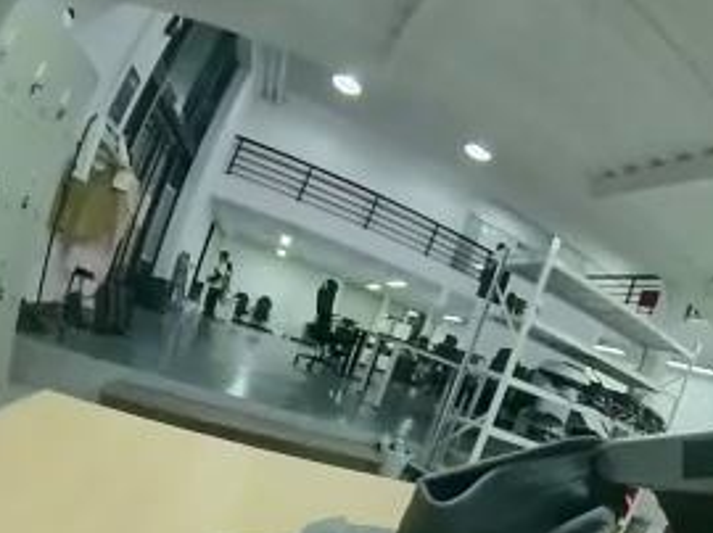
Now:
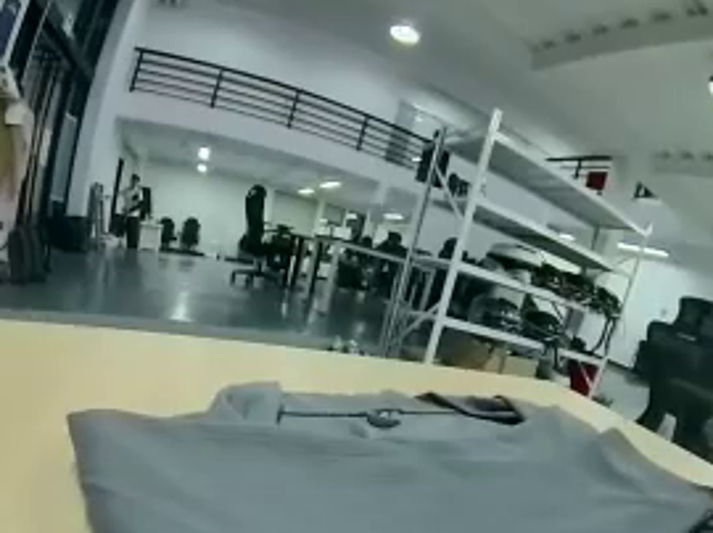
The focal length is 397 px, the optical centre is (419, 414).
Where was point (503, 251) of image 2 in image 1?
[552, 368]
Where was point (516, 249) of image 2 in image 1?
[565, 366]
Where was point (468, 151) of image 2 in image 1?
[528, 273]
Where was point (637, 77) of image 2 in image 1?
[690, 207]
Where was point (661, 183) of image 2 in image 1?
[710, 306]
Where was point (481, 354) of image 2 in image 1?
hidden
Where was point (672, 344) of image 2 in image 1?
hidden
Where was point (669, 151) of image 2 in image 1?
out of view
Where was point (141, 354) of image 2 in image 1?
[229, 465]
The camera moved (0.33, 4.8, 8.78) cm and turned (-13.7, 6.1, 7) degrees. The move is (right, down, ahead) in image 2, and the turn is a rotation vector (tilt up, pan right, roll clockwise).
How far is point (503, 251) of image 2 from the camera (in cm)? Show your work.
Match in image 1: (552, 368)
Lens distortion: too large to triangulate
Estimated depth ≈ 277.3 cm
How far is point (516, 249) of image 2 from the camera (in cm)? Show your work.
Match in image 1: (565, 366)
Lens distortion: too large to triangulate
Estimated depth ≈ 274.7 cm
